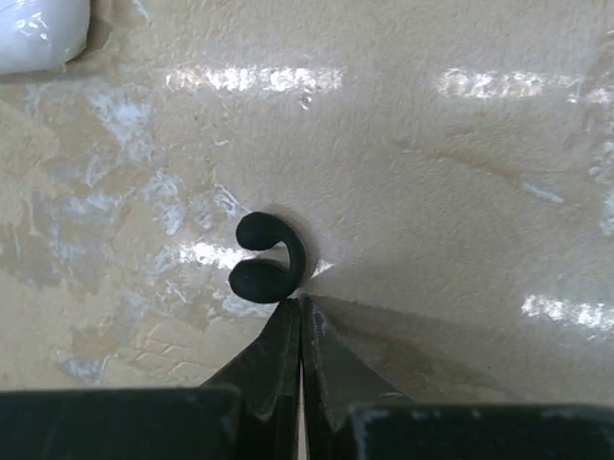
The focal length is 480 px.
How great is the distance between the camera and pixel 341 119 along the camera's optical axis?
0.138 m

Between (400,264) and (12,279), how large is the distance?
0.158 meters

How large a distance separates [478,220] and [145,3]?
0.398 feet

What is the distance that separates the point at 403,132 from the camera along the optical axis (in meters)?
0.133

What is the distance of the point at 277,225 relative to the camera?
0.478ft

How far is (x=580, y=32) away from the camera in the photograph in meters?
0.115

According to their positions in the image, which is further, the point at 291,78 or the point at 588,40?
the point at 291,78

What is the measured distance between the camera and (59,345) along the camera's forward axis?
192 mm

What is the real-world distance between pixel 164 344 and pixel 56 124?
0.289 ft

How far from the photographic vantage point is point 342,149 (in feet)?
0.458

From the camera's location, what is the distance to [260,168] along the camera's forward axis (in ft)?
0.489

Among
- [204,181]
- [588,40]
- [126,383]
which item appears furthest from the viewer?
[126,383]

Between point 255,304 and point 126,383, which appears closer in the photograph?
point 255,304

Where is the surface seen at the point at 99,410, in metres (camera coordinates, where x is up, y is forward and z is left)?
(-0.013, 0.033, 0.014)

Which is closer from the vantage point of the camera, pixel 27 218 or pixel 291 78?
pixel 291 78

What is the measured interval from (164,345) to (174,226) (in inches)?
1.76

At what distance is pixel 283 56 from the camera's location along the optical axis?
0.141 metres

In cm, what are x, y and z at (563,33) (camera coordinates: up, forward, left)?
(4.7, 11.7, -6.1)

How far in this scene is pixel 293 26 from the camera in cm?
13.8

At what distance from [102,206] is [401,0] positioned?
11.9 centimetres

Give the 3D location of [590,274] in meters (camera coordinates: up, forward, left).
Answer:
(-0.011, 0.123, -0.073)

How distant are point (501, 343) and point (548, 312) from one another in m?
0.015

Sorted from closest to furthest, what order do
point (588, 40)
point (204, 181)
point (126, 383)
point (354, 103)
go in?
point (588, 40), point (354, 103), point (204, 181), point (126, 383)
